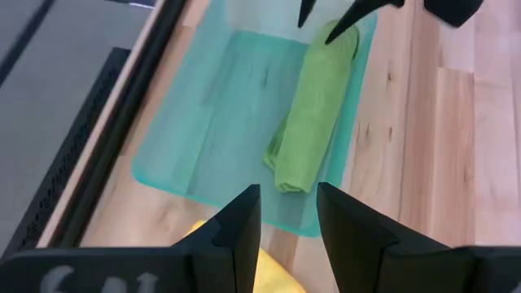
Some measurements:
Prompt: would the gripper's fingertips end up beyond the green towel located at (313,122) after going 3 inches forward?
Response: No

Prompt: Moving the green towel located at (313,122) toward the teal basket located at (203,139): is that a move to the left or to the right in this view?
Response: Left

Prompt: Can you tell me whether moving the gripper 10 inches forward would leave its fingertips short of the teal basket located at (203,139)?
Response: No

